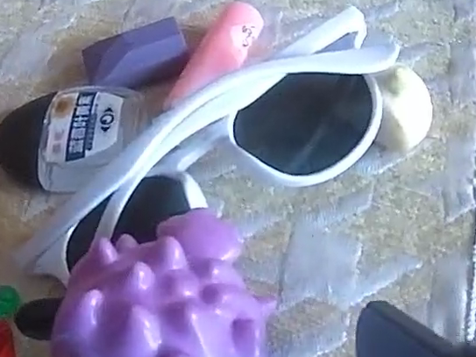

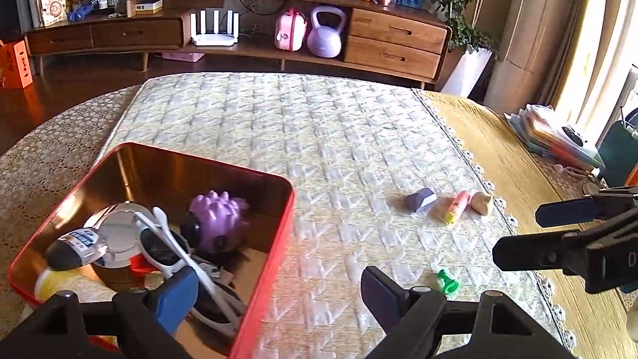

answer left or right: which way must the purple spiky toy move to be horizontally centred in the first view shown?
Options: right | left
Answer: right
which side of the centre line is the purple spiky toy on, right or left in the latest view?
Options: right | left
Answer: left
